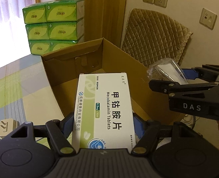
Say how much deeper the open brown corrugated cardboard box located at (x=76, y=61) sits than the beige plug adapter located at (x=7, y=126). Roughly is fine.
About 144 mm.

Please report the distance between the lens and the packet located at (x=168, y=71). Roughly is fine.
About 178 mm.

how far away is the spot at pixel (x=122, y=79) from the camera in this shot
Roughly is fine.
About 171 mm.

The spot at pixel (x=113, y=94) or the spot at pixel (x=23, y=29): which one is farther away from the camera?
The spot at pixel (x=23, y=29).

